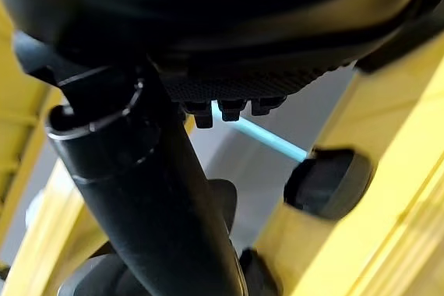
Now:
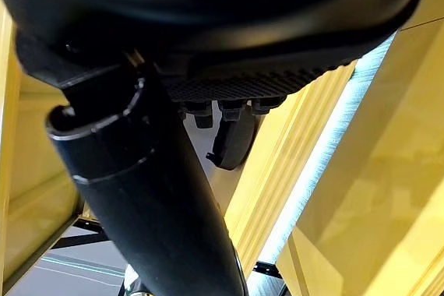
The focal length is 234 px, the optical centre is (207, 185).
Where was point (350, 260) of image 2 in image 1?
out of view
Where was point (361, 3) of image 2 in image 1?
on the gripper
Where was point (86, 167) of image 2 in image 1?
on the gripper
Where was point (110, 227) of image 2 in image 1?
on the gripper
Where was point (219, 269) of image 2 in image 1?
on the gripper
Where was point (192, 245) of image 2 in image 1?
on the gripper
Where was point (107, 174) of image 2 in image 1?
on the gripper
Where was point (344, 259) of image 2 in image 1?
out of view
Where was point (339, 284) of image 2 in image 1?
out of view
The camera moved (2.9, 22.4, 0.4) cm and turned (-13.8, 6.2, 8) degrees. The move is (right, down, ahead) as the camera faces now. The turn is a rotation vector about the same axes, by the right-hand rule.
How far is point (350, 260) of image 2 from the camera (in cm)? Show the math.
Match in image 1: out of view, so can't triangulate
Depth ≈ 62.4 cm
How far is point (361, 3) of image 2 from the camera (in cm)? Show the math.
Match in image 1: it moves with the camera, so can't triangulate
Depth ≈ 4.6 cm
